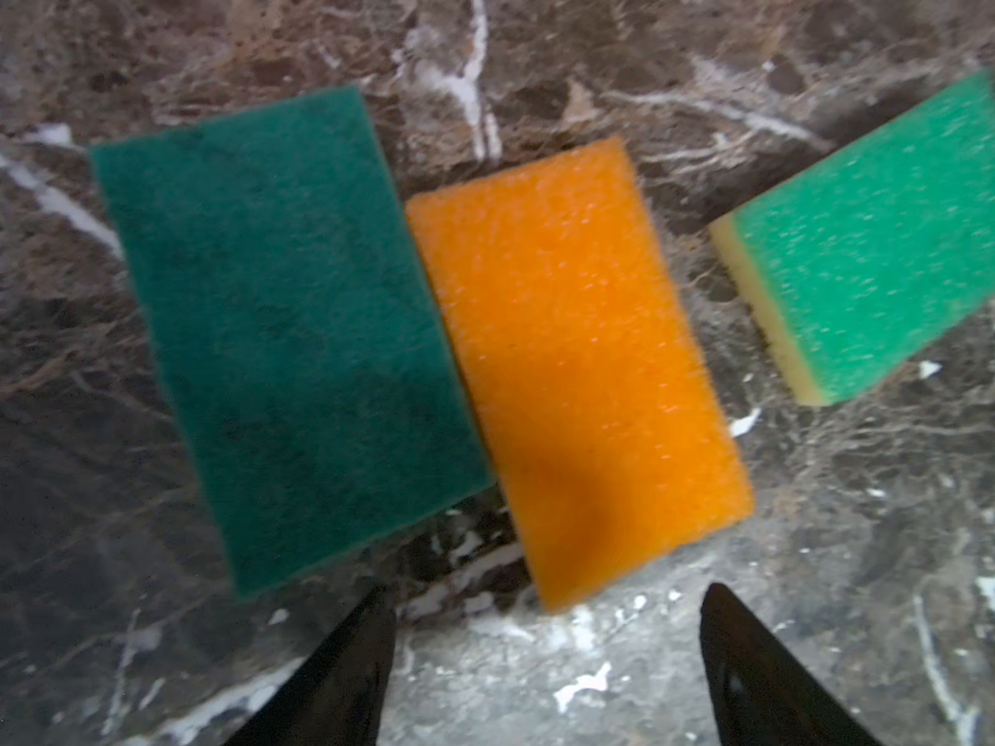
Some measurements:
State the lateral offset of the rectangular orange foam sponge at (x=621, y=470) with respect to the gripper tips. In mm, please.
right by 24
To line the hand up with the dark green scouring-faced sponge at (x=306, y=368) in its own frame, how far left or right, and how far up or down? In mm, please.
left by 62 and up by 36
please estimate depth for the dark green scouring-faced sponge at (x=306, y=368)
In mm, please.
113
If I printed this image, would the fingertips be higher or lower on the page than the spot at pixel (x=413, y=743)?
higher
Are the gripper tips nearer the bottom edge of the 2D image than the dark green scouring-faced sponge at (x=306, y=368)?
yes
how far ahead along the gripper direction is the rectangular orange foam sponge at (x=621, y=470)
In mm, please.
37
